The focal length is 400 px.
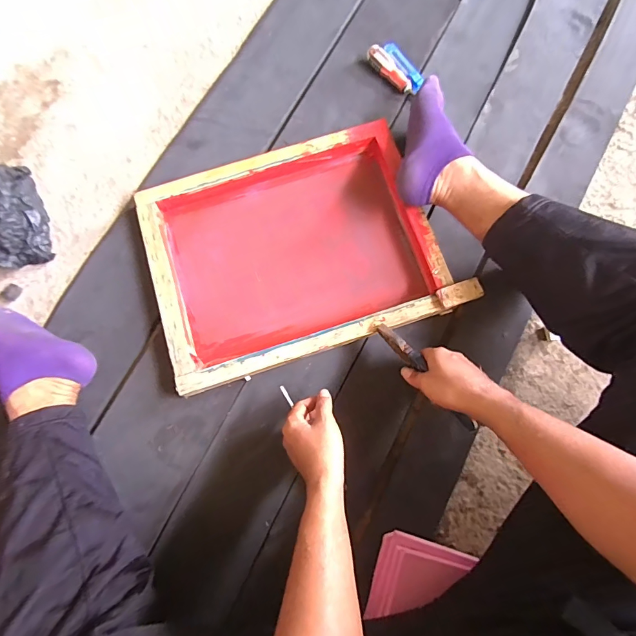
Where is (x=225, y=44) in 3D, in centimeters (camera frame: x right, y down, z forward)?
(-18.7, -55.2, 80.0)

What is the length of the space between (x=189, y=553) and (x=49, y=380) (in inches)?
12.75

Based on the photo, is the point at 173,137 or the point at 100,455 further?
the point at 173,137

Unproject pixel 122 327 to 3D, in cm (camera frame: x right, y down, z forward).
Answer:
(-31.8, 1.6, 64.7)

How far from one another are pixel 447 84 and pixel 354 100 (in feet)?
0.62

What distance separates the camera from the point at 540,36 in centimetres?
76.2

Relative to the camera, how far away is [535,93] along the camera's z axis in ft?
2.38

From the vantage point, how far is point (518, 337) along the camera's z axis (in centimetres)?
63.3

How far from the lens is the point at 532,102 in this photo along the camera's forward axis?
2.351 feet

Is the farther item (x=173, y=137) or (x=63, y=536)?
(x=173, y=137)

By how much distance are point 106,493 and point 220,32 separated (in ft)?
2.84

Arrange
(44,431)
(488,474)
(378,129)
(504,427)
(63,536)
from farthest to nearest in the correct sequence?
1. (378,129)
2. (488,474)
3. (44,431)
4. (63,536)
5. (504,427)

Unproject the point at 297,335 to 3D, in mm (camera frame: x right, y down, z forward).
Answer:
(-34, 29, 646)

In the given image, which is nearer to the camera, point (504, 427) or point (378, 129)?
point (504, 427)

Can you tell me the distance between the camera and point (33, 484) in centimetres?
49.8

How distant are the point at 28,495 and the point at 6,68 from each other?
2.661 ft

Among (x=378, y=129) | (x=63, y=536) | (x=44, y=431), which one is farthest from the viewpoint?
(x=378, y=129)

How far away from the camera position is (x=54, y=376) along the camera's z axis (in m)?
0.58

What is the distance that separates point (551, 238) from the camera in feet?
1.70

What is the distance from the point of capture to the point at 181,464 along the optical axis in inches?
23.97

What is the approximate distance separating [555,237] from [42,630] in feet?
2.44

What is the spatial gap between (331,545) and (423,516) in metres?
0.23

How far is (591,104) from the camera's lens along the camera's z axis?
2.378 ft
